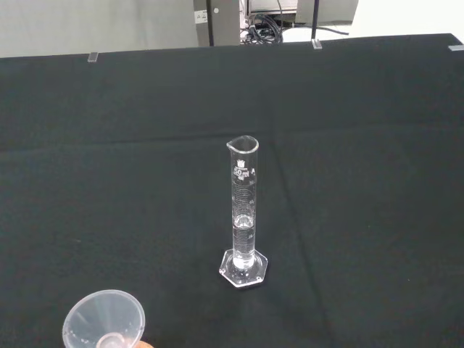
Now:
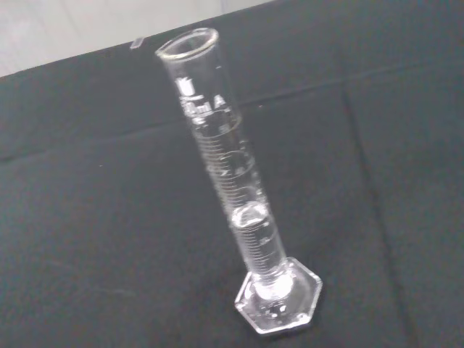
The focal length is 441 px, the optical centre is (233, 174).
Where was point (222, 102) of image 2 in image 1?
[253, 171]
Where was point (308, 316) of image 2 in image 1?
[262, 278]
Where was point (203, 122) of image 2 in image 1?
[243, 179]
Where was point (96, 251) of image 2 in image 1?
[111, 234]
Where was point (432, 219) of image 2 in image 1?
[325, 228]
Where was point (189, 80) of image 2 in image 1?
[243, 161]
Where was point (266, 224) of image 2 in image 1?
[253, 228]
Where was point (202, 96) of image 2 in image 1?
[247, 169]
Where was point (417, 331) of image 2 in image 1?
[317, 286]
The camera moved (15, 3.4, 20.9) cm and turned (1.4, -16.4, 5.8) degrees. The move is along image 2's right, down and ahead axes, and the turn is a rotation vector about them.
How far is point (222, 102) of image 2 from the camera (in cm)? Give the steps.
Same point in image 1: (253, 171)
Lens distortion: small
Corrected for the turn = (253, 171) rotated by (-1.4, 16.4, -5.8) degrees = (385, 173)
Shift in x = 385 − 222 = 163 px
Pixels from centre = 385 − 233 = 152 px
Depth = (focal length × move right − pixels from centre × move ahead) / shift = (441 × 15 − 152 × 20.9) / 163 = (6615 − 3176.8) / 163 = 3438.2 / 163 = 21.1 cm
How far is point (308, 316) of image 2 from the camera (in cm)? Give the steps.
Same point in image 1: (262, 278)
Lens distortion: small
Corrected for the turn = (262, 278) rotated by (-1.4, 16.4, -5.8) degrees = (407, 286)
Shift in x = 407 − 308 = 99 px
Pixels from centre = 407 − 233 = 174 px
Depth = (focal length × move right − pixels from centre × move ahead) / shift = (441 × 15 − 174 × 20.9) / 99 = (6615 − 3636.6) / 99 = 2978.4 / 99 = 30.1 cm
